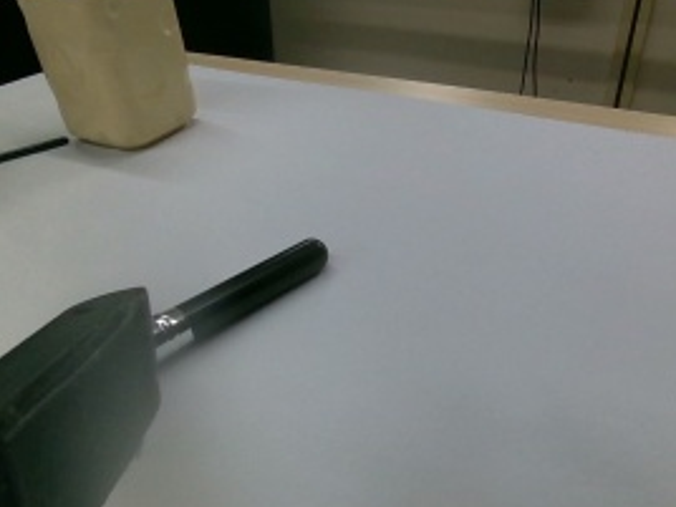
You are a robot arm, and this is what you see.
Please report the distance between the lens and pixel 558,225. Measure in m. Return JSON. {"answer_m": 0.288}
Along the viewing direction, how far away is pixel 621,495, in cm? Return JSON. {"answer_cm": 16.1}
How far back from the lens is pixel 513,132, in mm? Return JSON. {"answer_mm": 394}
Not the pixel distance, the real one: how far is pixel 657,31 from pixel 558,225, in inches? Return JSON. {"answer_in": 48.9}
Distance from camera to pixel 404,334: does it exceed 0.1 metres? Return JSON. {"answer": true}
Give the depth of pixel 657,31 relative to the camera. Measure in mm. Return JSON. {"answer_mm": 1239}
